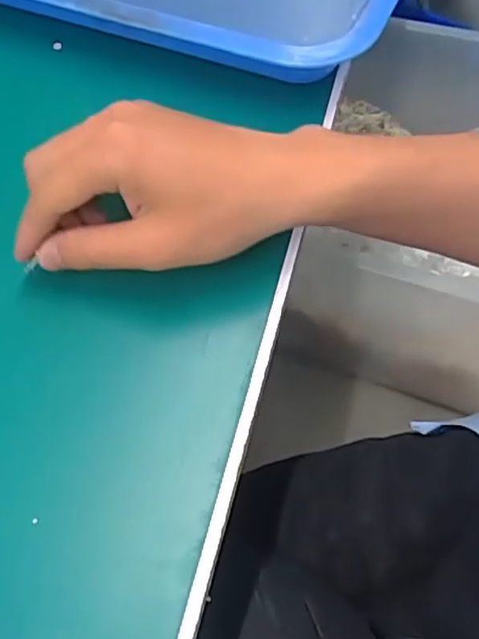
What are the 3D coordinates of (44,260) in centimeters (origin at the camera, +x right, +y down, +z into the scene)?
(-9.6, -3.0, 30.0)

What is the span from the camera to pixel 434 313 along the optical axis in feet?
2.611

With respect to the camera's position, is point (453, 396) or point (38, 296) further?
point (453, 396)

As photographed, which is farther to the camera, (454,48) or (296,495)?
(454,48)

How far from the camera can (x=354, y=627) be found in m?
0.383

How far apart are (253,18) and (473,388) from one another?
692 millimetres

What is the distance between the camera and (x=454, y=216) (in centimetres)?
31.7

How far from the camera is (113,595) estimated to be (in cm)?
30.0

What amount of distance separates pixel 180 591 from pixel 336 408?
2.700ft

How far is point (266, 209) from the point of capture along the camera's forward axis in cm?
28.5

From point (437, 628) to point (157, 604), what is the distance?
0.165m

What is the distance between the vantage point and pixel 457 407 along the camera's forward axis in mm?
1051

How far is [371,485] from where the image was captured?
439 mm

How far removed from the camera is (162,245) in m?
0.280

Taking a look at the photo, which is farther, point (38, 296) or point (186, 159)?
point (38, 296)

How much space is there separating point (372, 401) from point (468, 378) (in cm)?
20.8

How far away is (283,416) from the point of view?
109.9cm

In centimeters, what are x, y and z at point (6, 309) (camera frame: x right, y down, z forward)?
(-12.4, -0.6, 32.4)

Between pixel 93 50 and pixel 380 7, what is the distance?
19.1 cm

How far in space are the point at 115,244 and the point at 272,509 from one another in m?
0.272

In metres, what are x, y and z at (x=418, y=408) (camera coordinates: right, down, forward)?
(0.305, 0.148, 1.100)

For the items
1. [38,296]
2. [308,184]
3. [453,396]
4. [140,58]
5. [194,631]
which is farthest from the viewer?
[453,396]

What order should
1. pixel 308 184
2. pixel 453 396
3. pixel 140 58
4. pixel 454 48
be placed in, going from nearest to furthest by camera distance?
1. pixel 308 184
2. pixel 140 58
3. pixel 454 48
4. pixel 453 396
